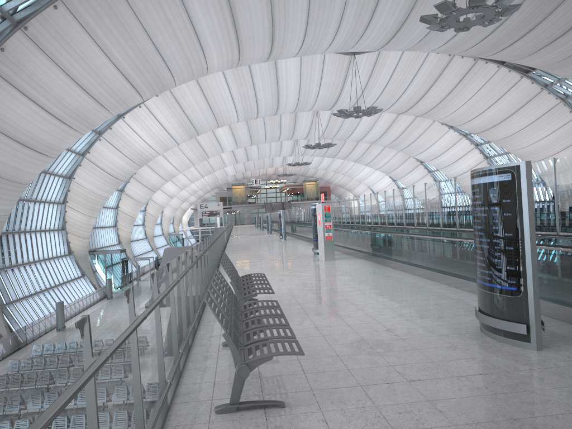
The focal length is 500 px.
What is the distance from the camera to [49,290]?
3669 cm

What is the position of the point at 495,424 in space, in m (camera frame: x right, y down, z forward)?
(1.40, 1.40, 3.31)

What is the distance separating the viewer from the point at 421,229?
14.0 metres

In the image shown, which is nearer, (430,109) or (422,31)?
(422,31)

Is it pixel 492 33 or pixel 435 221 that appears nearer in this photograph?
pixel 435 221

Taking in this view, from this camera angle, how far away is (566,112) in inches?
1740

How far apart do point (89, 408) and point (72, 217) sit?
4452 cm

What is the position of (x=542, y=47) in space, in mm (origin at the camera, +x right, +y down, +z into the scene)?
(15786, -10277, 30532)

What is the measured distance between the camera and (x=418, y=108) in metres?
48.2

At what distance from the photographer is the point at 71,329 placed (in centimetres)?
212

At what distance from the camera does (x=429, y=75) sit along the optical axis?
141 ft

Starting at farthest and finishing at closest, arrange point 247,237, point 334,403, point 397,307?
point 247,237 → point 397,307 → point 334,403

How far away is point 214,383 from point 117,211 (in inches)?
2345

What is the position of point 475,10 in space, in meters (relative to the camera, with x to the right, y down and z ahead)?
(7.57, -8.12, 19.77)

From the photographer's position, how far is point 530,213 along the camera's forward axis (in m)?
4.89

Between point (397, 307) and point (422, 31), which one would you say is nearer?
point (397, 307)

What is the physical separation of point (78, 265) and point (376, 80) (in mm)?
31145

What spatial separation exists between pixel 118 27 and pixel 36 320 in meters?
18.3

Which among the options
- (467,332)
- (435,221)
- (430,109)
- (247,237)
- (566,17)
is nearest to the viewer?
(467,332)

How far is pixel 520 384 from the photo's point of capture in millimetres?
4010

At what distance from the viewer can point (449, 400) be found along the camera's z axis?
12.3 ft

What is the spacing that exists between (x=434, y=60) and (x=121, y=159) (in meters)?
28.0

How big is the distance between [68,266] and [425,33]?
109 feet
